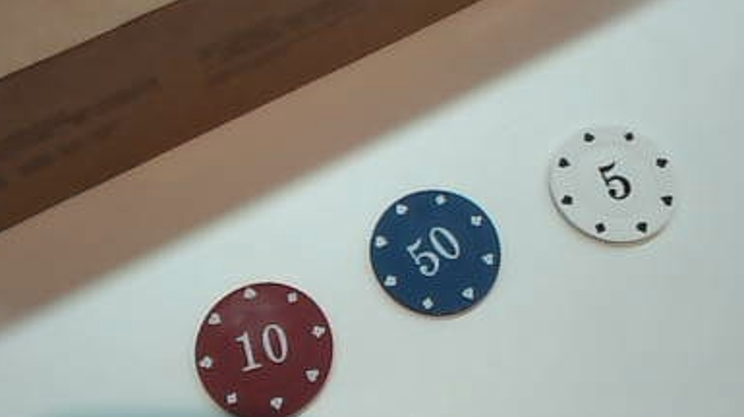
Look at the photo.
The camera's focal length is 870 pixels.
Question: Which is horizontally closer to the image's left edge, the white chip at (x=611, y=176) or the red chip at (x=263, y=340)?
Options: the red chip | the white chip
Answer: the red chip

Question: Is it wrong to say the red chip at (x=263, y=340) isn't to the right of the white chip at (x=611, y=176)?
Options: no | yes
Answer: no

